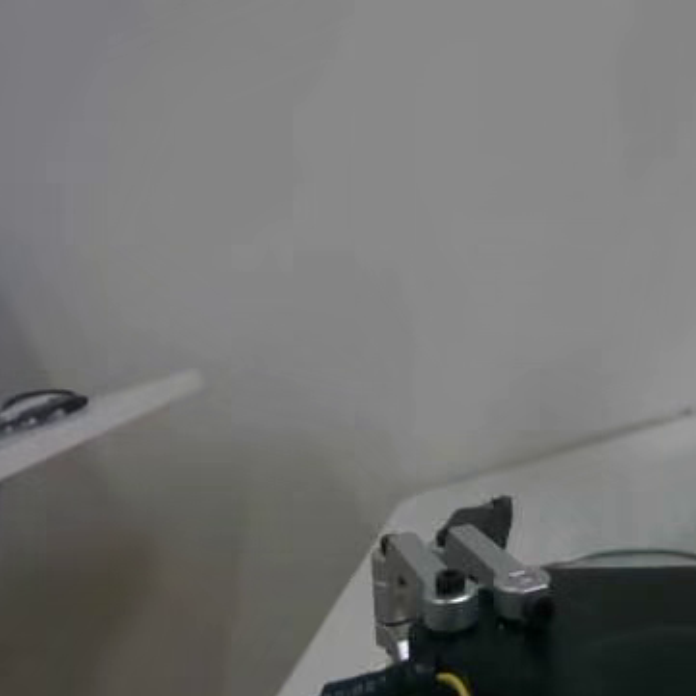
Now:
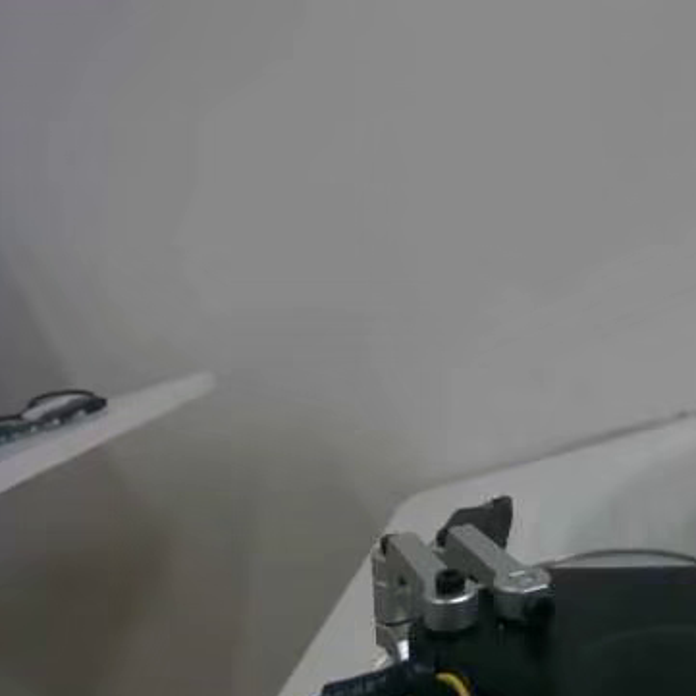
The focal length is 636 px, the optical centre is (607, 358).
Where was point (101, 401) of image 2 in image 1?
[81, 400]
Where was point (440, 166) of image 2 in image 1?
[436, 155]
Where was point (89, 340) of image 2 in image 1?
[74, 338]
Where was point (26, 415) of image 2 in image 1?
[1, 415]
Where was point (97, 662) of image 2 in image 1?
[85, 671]
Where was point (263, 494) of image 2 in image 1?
[255, 496]
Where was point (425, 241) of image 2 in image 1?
[421, 233]
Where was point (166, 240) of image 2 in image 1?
[153, 233]
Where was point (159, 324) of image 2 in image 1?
[146, 321]
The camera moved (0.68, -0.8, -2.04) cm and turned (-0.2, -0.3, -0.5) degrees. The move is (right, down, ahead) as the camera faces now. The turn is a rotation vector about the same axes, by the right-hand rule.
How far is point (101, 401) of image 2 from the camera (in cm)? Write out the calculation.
Match in image 1: (81, 400)
Lens distortion: too large to triangulate
Depth ≈ 56.9 cm
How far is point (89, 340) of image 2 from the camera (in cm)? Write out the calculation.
Match in image 1: (74, 338)
Lens distortion: too large to triangulate
Depth ≈ 69.3 cm
